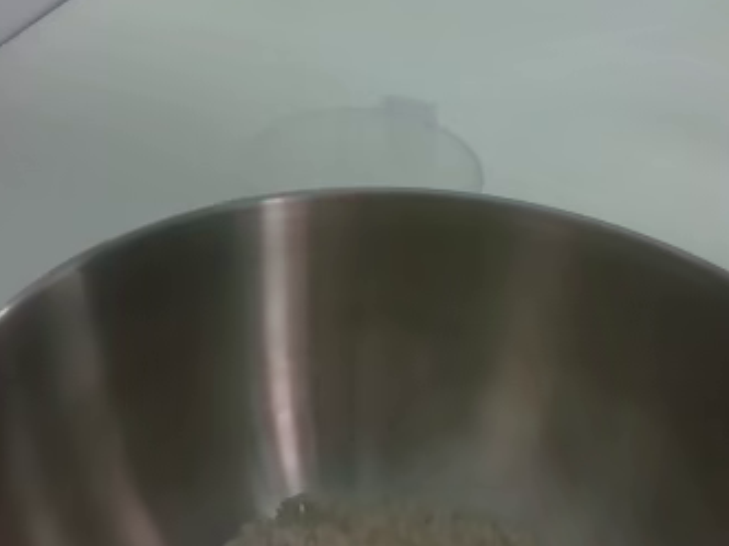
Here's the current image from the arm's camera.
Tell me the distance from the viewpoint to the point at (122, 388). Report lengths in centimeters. Approximately 35.1 centimeters.
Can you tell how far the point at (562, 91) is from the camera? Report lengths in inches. Looks like 23.7 inches.
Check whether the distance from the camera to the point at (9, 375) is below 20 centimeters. Nope.
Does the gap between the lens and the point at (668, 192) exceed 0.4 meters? Yep.
